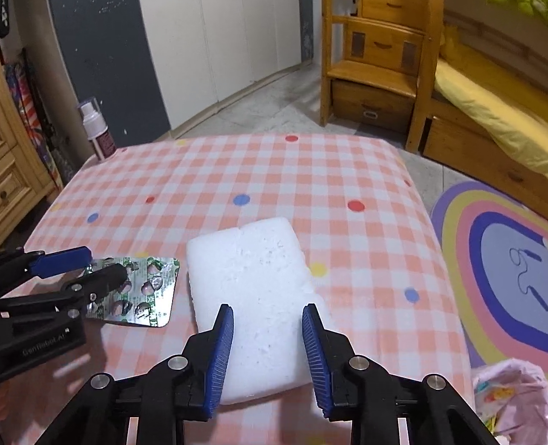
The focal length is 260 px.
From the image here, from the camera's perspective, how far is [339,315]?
0.152 metres

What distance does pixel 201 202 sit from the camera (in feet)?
0.762

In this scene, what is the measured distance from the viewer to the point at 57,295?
0.106 m

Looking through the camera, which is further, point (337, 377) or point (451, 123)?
point (451, 123)

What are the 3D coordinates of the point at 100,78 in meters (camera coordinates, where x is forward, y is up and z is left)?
(0.734, 0.576, 0.651)

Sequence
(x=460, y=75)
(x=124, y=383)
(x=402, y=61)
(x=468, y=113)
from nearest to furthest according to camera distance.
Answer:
(x=124, y=383)
(x=468, y=113)
(x=460, y=75)
(x=402, y=61)

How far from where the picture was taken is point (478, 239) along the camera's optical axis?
70.7cm

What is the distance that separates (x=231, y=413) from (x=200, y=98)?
1449 millimetres

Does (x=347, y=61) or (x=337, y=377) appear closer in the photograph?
(x=337, y=377)

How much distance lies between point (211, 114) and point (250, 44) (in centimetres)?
58.2

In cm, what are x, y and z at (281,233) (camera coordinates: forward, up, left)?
(15.9, -0.7, -0.5)

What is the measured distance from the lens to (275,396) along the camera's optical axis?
4.70 inches

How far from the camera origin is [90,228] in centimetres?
22.1

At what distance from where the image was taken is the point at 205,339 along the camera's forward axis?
0.089m

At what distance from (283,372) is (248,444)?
50mm

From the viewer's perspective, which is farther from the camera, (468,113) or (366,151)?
(468,113)

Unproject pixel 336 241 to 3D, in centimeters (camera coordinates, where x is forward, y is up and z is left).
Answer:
(19.3, -1.4, -4.7)

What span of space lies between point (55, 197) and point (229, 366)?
1.250 metres

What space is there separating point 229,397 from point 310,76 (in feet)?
7.436

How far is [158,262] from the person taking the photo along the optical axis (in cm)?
18.2

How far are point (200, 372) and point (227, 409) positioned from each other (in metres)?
0.069

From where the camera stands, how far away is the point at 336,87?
1138 millimetres

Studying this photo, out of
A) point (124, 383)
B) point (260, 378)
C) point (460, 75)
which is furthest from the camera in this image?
point (460, 75)
